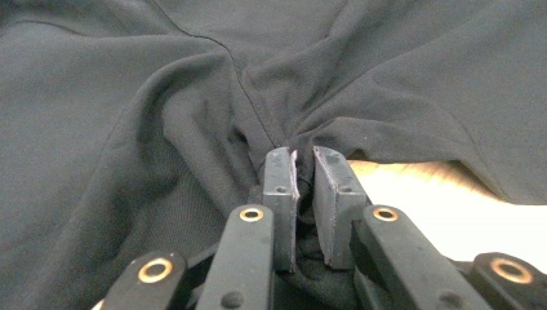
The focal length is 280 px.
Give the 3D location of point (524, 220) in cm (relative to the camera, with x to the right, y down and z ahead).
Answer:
(9.7, 2.5, 10.6)

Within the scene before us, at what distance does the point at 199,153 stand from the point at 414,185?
0.092 metres

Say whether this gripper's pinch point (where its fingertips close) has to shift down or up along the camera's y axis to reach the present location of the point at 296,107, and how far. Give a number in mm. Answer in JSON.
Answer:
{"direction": "up", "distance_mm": 31}

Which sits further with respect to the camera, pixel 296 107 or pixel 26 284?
pixel 296 107

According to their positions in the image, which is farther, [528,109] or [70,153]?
[528,109]

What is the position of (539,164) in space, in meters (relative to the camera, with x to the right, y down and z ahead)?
(0.122, 0.005, 0.127)

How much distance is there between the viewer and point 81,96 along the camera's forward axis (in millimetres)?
148

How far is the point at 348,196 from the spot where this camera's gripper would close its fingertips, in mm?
40

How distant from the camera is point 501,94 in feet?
0.514

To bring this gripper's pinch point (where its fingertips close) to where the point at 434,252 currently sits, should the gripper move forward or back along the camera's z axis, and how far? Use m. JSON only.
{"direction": "back", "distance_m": 0.057}

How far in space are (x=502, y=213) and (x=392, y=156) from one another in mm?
46

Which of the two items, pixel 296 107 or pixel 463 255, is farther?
pixel 296 107

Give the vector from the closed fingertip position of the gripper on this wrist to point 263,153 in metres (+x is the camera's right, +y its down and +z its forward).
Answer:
(-0.014, -0.007, 0.008)

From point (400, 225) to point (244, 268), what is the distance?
0.037 m

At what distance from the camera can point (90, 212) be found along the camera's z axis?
3.74 inches

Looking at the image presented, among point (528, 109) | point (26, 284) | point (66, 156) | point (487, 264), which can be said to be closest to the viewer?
point (487, 264)

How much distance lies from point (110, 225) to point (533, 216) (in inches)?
6.23

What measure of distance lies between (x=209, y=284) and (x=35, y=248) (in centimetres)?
8.3

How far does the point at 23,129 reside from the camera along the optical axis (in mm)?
133

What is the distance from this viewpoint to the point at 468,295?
0.149 feet

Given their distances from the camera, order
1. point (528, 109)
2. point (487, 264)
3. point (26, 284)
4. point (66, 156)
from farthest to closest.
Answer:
point (528, 109)
point (66, 156)
point (26, 284)
point (487, 264)

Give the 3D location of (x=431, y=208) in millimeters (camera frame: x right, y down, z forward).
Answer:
(63, 21, 110)

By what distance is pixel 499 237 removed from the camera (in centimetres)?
10.1

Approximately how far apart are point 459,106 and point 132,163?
6.48 inches

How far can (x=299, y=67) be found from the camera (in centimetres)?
15.0

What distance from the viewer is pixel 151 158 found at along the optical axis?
0.116 meters

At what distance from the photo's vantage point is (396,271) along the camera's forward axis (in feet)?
0.170
